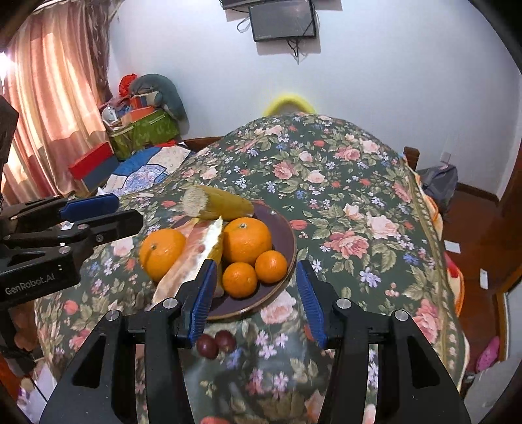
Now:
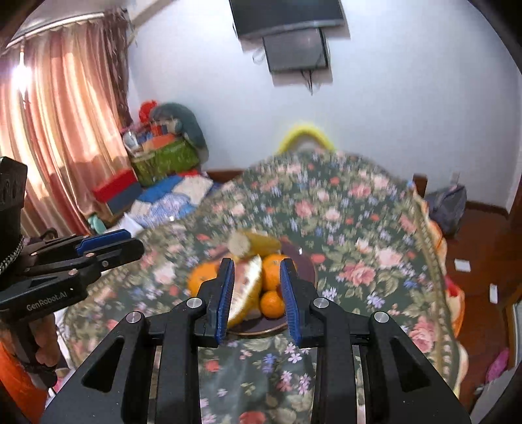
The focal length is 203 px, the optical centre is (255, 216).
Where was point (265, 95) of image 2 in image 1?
[248, 63]
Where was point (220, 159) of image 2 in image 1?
[200, 129]
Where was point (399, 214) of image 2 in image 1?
[393, 181]
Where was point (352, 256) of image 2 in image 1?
[340, 223]
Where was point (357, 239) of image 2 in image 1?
[345, 204]
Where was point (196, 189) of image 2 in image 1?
[173, 158]
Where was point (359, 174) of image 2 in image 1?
[346, 137]
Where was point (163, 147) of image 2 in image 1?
[142, 120]
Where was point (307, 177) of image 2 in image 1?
[288, 138]
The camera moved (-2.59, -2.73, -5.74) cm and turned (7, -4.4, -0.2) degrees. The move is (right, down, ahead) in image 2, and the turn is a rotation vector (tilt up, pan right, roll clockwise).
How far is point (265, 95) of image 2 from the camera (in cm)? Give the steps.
Match in image 1: (248, 63)
Lens distortion: too large to triangulate
Depth ~ 127.6 cm
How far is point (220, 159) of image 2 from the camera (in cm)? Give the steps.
Match in image 1: (200, 129)
Lens distortion: too large to triangulate
Depth ~ 177.0 cm
